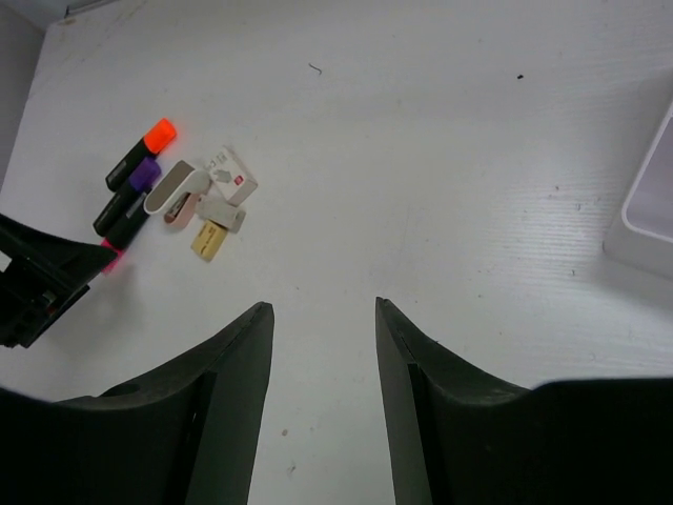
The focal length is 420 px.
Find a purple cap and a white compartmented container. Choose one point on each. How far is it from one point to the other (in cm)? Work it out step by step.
Purple cap: at (148, 170), depth: about 44.2 cm
White compartmented container: at (638, 241), depth: about 20.9 cm
Gap in the image plane: about 36.6 cm
Depth gap = 44.2 - 20.9 = 23.3 cm
Total distance = sqrt(gap in the image plane^2 + depth gap^2) = sqrt(36.6^2 + 23.3^2) = 43.4 cm
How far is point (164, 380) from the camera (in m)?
0.080
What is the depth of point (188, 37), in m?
0.485
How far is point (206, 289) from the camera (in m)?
0.393
